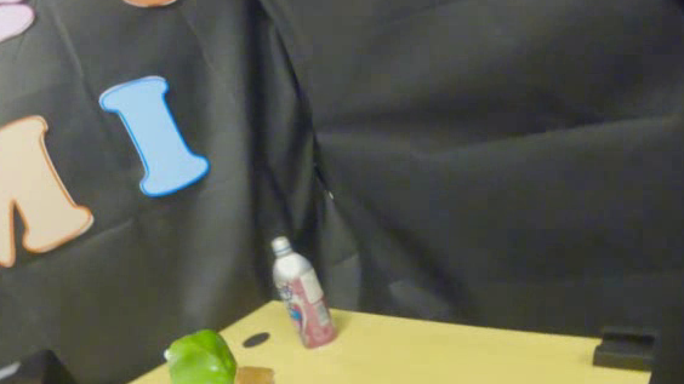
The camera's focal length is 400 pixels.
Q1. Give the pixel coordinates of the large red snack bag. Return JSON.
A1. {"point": null}

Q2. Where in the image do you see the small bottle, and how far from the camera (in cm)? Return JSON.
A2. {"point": [302, 293], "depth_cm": 56.8}

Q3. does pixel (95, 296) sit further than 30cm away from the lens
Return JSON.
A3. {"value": true}

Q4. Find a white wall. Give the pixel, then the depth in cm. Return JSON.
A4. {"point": null, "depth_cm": null}

